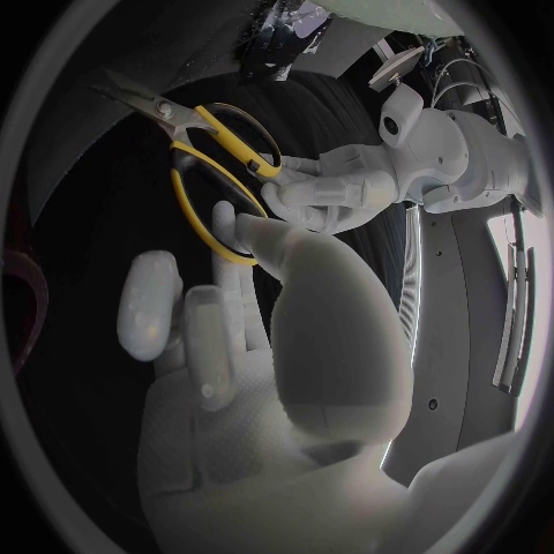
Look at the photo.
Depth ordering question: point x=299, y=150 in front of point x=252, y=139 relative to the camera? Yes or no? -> no
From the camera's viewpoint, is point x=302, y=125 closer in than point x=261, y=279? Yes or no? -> no
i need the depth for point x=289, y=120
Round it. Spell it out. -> sixty-six centimetres
